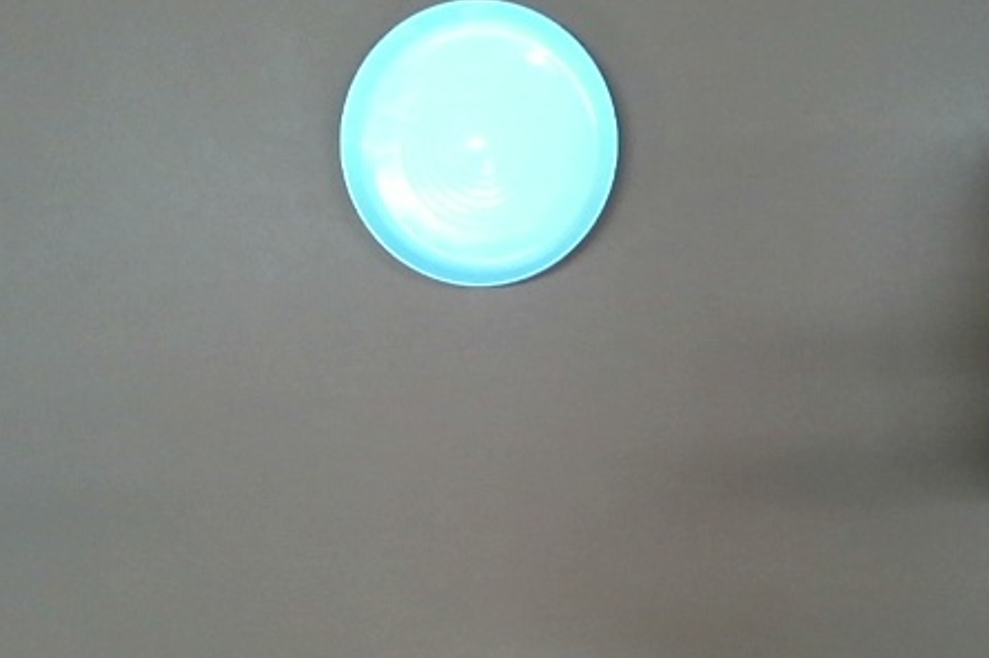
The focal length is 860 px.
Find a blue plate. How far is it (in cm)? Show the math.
Location: (480, 131)
Endpoints: (478, 1), (478, 284)
Size in pixels = 284 − 1 = 283 px
Real size ≈ 18.4 cm
Distance = focal length × real size / size in pixels = 860 × 18.4 / 283 = 55.9 cm
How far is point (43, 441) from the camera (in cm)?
63.2
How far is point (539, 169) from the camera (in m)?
0.578
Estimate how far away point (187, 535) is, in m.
0.639
